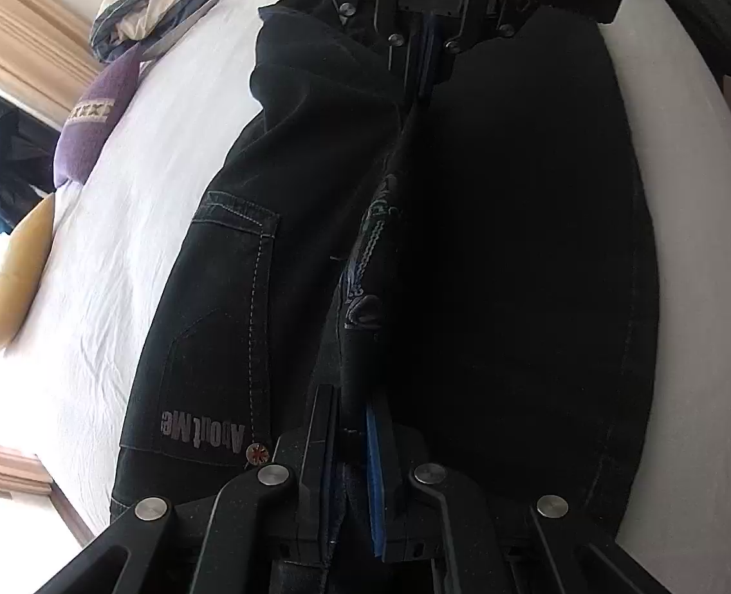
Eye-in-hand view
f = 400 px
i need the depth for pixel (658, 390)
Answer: 13.0 cm.
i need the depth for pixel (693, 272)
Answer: 13.5 cm.
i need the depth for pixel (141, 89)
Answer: 88.7 cm.
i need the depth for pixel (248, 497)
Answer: 7.0 cm.
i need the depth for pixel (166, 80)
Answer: 73.9 cm.
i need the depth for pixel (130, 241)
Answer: 46.2 cm.
